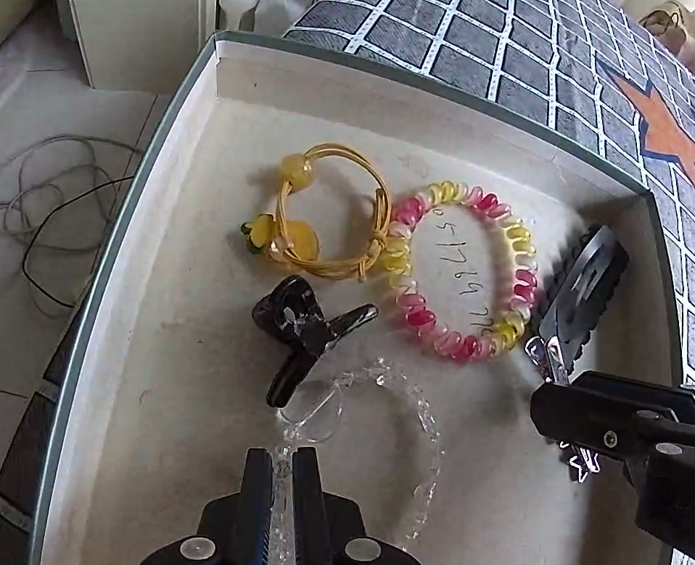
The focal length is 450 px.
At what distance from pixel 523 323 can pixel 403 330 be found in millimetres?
49

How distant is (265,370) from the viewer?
0.137 m

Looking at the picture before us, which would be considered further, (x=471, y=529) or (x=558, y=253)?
(x=558, y=253)

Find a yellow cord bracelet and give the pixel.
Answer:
[329, 212]

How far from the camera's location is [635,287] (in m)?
0.185

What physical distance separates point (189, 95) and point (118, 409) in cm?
10.8

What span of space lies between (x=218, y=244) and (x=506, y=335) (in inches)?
4.25

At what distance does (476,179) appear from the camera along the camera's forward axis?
0.630ft

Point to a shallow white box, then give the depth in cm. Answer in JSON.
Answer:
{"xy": [162, 140], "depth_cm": 12.8}

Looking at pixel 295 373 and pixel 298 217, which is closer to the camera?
pixel 295 373

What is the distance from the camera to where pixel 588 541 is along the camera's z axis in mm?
142

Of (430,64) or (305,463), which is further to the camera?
(430,64)

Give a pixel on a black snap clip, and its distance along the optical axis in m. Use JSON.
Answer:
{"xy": [579, 293], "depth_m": 0.176}

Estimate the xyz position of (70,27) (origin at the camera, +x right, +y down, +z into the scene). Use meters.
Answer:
(-0.650, -0.676, 0.832)

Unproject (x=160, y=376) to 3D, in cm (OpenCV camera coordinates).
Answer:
(-5.8, 2.8, 12.8)

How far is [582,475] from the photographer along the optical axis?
0.496ft

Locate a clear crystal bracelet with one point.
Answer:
(416, 431)

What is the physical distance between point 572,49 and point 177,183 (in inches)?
12.68

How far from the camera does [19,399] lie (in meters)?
0.563

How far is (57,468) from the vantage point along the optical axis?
0.279 ft

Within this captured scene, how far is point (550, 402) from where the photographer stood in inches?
5.38
